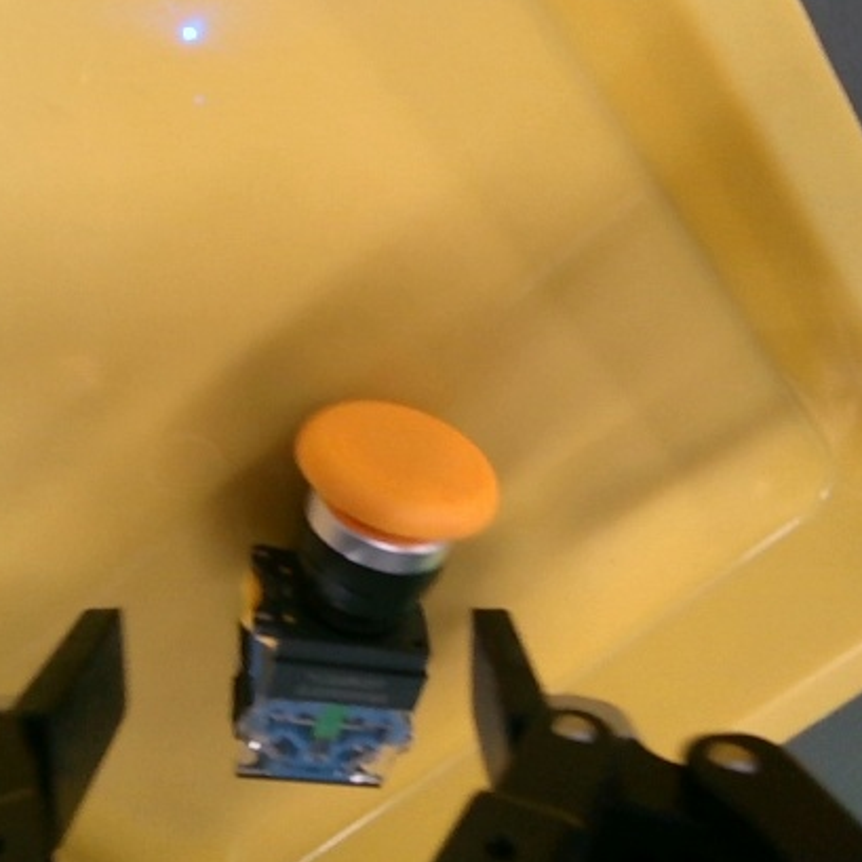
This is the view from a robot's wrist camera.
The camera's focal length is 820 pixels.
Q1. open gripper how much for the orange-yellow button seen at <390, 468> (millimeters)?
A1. About 39mm.

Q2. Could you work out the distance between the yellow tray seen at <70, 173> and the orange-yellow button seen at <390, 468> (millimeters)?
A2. About 78mm.

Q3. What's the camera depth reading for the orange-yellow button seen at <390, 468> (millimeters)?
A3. About 146mm.

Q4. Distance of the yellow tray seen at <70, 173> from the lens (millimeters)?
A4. About 145mm.

